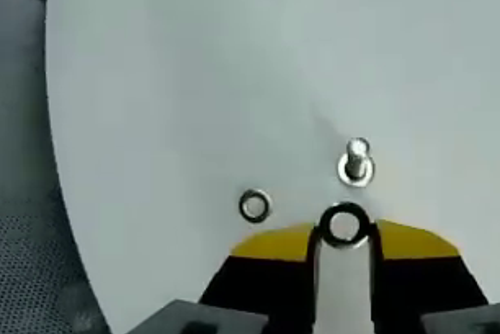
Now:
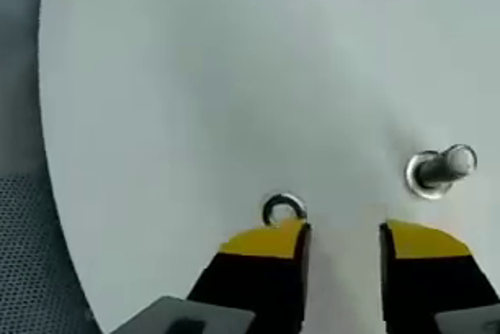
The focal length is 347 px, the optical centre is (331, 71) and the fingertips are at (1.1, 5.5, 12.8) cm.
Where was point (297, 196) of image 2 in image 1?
[266, 191]
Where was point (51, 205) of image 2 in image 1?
[61, 212]
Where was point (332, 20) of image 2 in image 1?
[299, 51]
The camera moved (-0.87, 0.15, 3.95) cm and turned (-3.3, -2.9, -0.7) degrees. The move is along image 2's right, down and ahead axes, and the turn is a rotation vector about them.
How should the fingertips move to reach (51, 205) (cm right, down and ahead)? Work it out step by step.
Same point in image 1: (61, 212)
Lens distortion: significant, but it mostly cancels in the depth
Corrected for the turn = (61, 212) rotated by (3.3, 2.9, 0.7) degrees = (92, 182)
Shift in x = 92 - 51 = 41 px
Pixels from centre = 92 - 331 = -239 px
Depth = (focal length * move right - pixels from centre * move ahead) / shift = (347 * (-0.87) - (-239) * 3.95) / 41 = (-301.89 - (-944.05)) / 41 = 642.16 / 41 = 15.7 cm
Right of the camera ≈ -18.2 cm
Down from the camera ≈ 8.7 cm
From the fingertips = (right, down, depth) - fingertips = (-18.2, 8.7, 15.7) - (1.1, 5.5, 12.8) = (-19.3, 3.2, 2.9) cm
Between the fingers? no
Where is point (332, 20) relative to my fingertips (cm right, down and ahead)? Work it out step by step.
Same point in image 1: (299, 51)
Lens distortion: small
Corrected for the turn = (299, 51) rotated by (3.3, 2.9, 0.7) degrees = (317, 31)
Shift in x = 317 - 332 = -15 px
Pixels from centre = 317 - 331 = -14 px
Depth = (focal length * move right - pixels from centre * move ahead) / shift = (347 * (-0.87) - (-14) * 3.95) / (-15) = (-301.89 - (-55.3)) / (-15) = -246.59 / (-15) = 16.4 cm
Right of the camera = (x - centre x) * depth / focal length = (332 - 331) * 16.4 / 347 = 0.0 cm
Down from the camera = (y - centre y) * depth / focal length = (20 - 71) * 16.4 / 347 = -2.4 cm
From the fingertips = (right, down, depth) - fingertips = (0.0, -2.4, 16.4) - (1.1, 5.5, 12.8) = (-1.1, -7.9, 3.6) cm
Between the fingers? no
